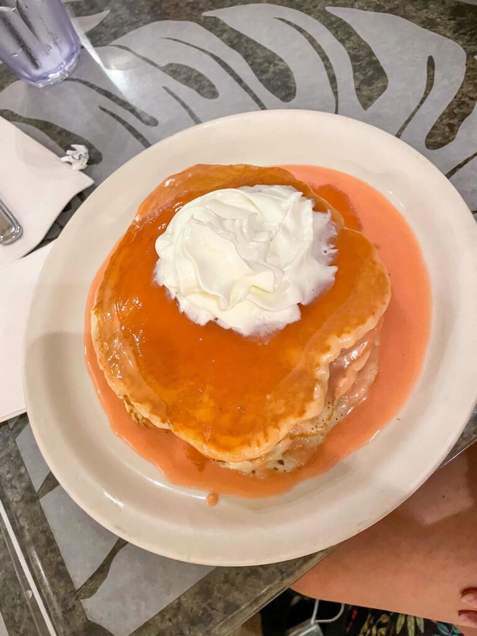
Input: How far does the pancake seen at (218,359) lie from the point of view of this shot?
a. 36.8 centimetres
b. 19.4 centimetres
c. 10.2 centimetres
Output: a
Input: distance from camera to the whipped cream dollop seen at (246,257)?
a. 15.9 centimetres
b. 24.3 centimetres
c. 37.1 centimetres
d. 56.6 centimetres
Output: c
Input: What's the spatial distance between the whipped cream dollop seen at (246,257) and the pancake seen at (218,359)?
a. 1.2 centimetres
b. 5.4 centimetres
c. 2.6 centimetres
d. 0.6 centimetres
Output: b
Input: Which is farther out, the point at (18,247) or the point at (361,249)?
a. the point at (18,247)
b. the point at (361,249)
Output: a
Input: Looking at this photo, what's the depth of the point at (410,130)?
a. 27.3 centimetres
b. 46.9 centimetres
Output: b
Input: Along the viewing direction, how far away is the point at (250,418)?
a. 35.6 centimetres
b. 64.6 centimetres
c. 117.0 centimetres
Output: a
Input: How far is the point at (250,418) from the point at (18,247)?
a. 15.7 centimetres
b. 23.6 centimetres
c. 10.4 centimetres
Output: b
